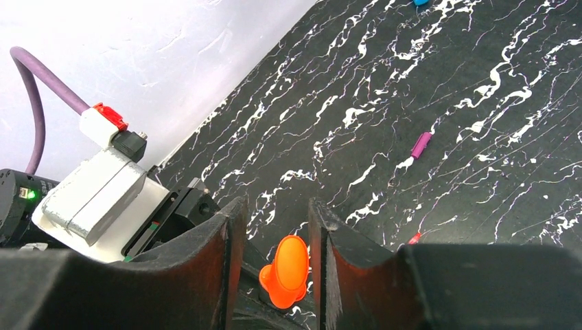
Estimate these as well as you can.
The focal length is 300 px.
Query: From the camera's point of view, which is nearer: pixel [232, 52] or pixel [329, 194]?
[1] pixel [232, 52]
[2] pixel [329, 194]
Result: 2
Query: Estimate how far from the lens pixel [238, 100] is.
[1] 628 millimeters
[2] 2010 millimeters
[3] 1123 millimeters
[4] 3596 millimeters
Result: 1
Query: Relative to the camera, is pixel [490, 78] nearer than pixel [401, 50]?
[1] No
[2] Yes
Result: 2
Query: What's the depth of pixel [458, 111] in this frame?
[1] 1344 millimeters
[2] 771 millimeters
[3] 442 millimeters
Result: 3
